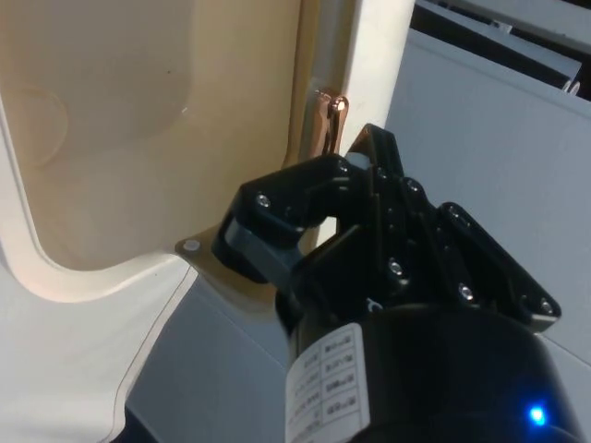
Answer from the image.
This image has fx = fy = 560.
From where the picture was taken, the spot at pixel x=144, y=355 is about 0.712 metres away.
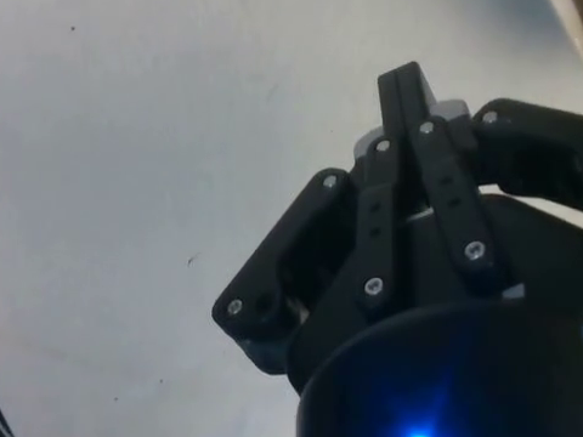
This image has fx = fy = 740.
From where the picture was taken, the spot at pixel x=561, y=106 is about 0.505 metres away.
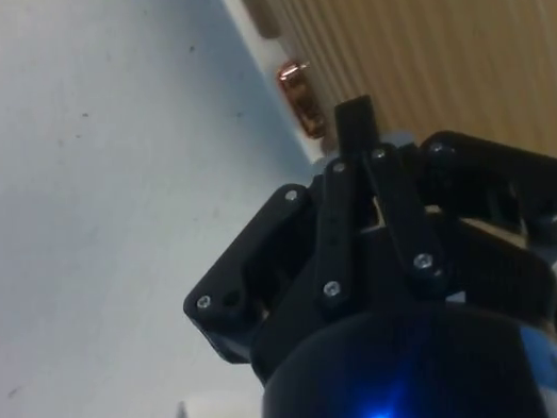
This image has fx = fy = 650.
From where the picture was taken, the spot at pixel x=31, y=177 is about 0.475 metres away.
